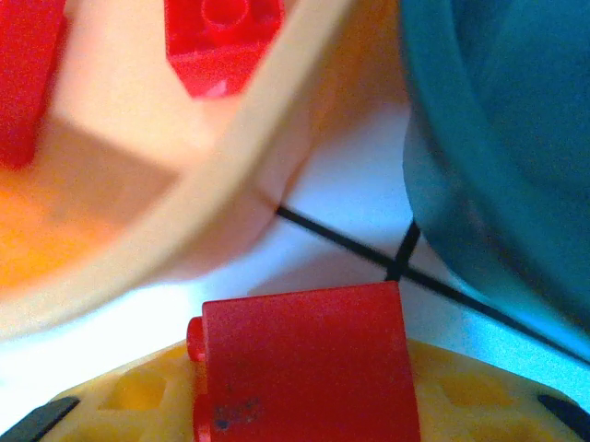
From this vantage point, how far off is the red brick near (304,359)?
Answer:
roughly 0.067 m
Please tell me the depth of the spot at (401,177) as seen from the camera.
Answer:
roughly 0.106 m
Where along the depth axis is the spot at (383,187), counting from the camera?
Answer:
roughly 0.106 m
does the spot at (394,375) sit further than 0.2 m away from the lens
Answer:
no
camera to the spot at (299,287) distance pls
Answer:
roughly 0.103 m
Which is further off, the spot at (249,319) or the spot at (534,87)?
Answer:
the spot at (534,87)
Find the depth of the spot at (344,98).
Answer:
roughly 0.113 m
